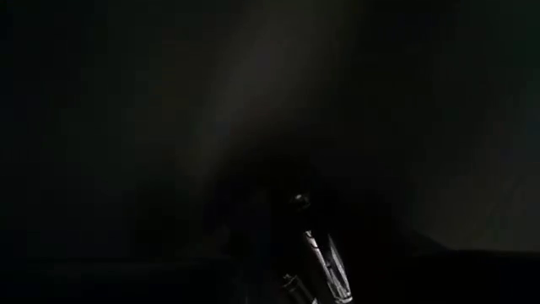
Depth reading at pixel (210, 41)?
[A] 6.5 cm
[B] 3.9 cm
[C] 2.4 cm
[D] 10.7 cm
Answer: [D] 10.7 cm
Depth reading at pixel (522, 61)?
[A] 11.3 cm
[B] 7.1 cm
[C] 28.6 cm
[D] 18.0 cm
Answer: [A] 11.3 cm
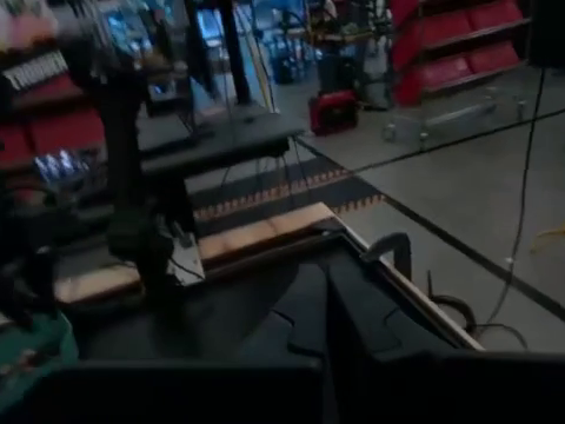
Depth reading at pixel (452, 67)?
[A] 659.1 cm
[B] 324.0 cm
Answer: [B] 324.0 cm
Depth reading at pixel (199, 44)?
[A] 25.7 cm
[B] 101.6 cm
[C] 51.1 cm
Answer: [B] 101.6 cm
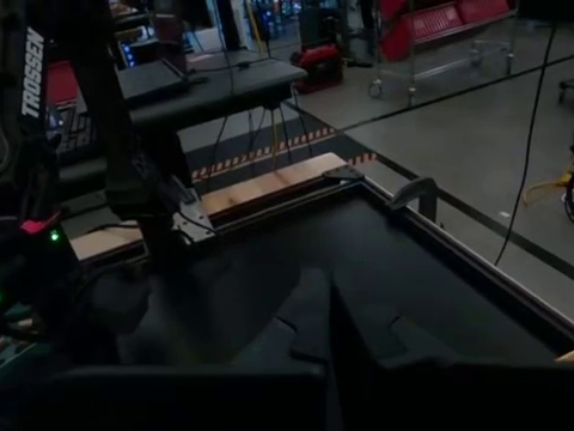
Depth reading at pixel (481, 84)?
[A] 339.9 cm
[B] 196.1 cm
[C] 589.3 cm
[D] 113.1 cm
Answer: [A] 339.9 cm
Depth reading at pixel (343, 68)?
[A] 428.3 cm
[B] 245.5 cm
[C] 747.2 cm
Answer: [A] 428.3 cm
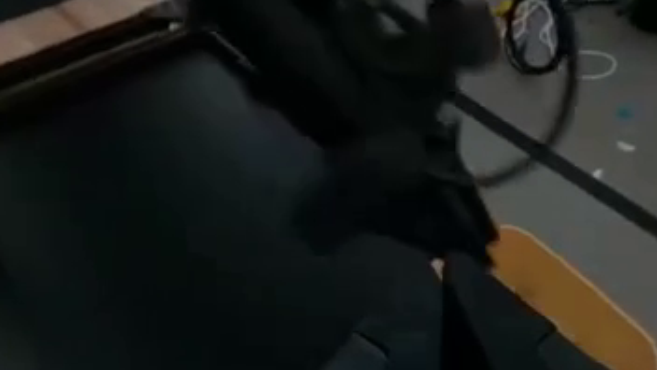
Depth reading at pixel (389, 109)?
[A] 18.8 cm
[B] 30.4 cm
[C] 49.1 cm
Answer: [B] 30.4 cm
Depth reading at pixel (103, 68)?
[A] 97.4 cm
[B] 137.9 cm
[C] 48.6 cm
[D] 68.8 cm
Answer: [D] 68.8 cm
